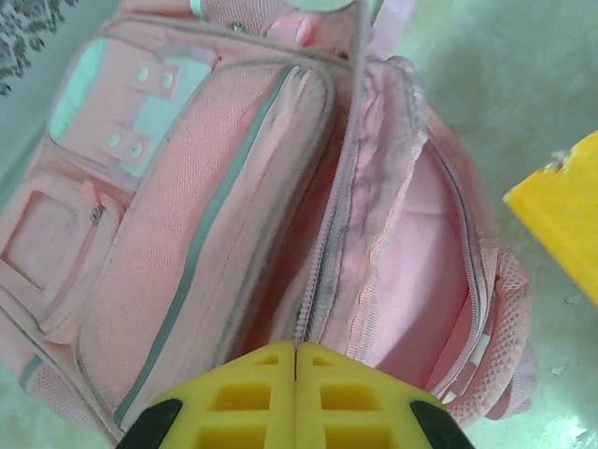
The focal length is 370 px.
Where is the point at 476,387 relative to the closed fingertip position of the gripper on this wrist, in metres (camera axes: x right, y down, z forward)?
(0.100, 0.054, 0.106)

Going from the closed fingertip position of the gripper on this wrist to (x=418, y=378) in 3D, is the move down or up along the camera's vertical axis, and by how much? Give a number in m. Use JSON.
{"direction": "down", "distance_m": 0.062}

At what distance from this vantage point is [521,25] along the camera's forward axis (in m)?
0.300

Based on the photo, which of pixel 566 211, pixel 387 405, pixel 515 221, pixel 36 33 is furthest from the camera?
pixel 36 33

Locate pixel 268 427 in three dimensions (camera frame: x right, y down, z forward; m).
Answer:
(-0.004, 0.031, 0.058)

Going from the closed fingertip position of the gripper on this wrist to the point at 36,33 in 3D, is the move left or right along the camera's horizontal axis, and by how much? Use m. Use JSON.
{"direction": "left", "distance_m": 0.266}

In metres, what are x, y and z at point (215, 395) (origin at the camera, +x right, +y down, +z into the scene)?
(-0.014, 0.031, 0.068)

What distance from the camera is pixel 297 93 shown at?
0.204 meters

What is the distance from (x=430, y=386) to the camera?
0.742ft

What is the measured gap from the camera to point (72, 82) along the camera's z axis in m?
0.329

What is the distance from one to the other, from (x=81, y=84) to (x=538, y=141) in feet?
1.273

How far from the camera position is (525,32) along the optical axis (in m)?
0.299

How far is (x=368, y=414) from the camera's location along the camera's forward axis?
0.060 m

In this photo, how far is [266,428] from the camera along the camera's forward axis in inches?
2.26

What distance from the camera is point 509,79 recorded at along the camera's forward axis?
0.296 meters

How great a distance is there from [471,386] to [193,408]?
19.2 cm

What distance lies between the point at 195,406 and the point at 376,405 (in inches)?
1.26

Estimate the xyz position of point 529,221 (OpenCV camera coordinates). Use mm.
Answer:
(115, -3, 177)

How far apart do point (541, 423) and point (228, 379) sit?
0.283m

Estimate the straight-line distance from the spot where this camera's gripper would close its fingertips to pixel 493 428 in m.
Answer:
0.248

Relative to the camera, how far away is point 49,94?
419 mm

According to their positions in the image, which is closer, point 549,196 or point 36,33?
point 549,196

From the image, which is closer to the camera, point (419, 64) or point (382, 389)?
point (382, 389)

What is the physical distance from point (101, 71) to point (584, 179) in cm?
35.4

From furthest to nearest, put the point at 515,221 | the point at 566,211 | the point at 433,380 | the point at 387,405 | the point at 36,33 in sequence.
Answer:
the point at 36,33 → the point at 515,221 → the point at 433,380 → the point at 566,211 → the point at 387,405

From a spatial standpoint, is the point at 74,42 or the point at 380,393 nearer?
the point at 380,393
